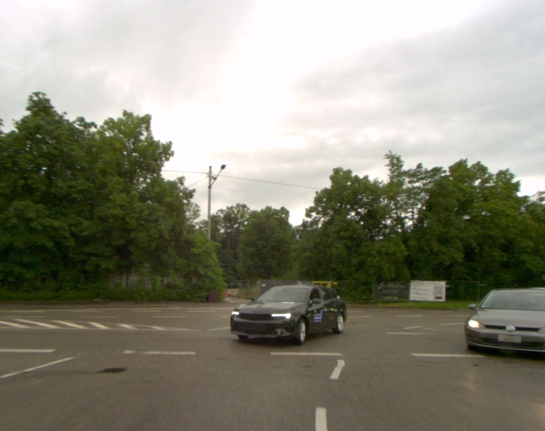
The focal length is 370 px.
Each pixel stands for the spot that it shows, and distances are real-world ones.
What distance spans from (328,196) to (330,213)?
5.74ft

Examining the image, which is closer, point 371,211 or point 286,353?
point 286,353

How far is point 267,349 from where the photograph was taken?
26.9 ft

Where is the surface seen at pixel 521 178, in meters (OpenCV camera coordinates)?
(23.60, -3.06, 41.94)

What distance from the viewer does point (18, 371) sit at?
5.56 metres

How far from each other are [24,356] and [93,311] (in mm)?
12829

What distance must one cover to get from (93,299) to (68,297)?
5.59 ft

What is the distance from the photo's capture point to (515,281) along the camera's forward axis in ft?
121

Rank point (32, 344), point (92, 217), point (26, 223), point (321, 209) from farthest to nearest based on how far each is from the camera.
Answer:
point (321, 209) → point (92, 217) → point (26, 223) → point (32, 344)

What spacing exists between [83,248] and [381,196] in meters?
24.6

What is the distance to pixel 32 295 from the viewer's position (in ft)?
77.7

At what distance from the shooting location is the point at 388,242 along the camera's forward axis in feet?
103

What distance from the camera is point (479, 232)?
32.4m

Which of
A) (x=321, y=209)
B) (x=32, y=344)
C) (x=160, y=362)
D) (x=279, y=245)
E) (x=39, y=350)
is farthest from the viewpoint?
(x=279, y=245)

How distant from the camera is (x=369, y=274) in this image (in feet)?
105

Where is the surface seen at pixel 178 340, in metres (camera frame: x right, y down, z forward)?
(-2.54, 3.33, 9.32)

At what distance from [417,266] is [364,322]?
20721 mm

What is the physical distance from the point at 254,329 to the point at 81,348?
422cm

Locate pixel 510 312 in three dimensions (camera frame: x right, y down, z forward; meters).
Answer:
(5.15, 2.21, 8.90)

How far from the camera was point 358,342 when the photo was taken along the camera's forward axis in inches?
379

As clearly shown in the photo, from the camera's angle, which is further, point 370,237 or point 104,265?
point 370,237

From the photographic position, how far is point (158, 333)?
10.4 m

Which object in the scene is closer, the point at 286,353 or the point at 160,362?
the point at 160,362
